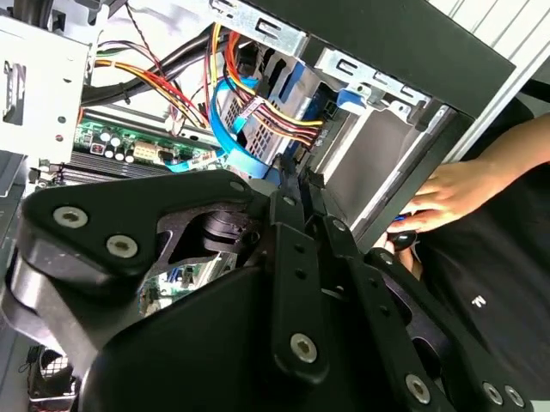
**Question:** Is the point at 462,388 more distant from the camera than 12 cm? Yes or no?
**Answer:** no

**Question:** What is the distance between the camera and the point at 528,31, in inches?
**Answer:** Close to 15.5 in.

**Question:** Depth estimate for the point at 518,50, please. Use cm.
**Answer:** Maybe 40.8 cm.

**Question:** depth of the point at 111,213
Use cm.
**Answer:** Around 7.5 cm.

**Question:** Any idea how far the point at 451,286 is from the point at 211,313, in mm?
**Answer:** Somewhere around 611 mm.

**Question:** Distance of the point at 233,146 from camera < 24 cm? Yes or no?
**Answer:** yes

